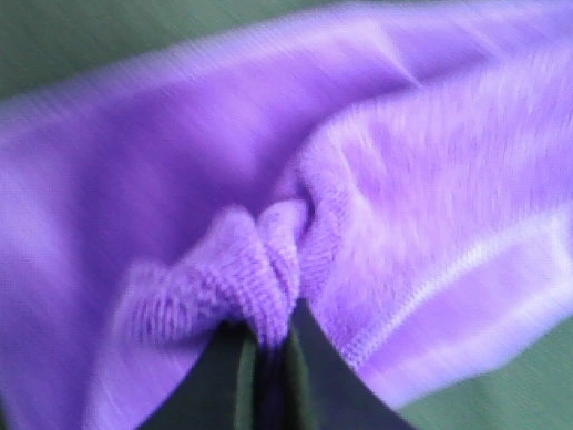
**Question:** State how much farther from the camera the spot at pixel (69, 77) is than the spot at pixel (210, 411). Roughly is fine.
**Answer:** 110 mm more distance.

**Question:** what depth is the spot at pixel (171, 150) at
Roughly is fine.
**Answer:** 193 mm or so.

**Question:** Report the depth value at the spot at pixel (43, 296). Roughly is fine.
**Answer:** Around 176 mm.

**Question:** What depth does the camera see the spot at pixel (528, 252) at? Roughly is fine.
**Answer:** I'd estimate 231 mm.

**Question:** How far back from the lens is the spot at pixel (64, 298)? Roughly is fine.
**Answer:** Maybe 178 mm.

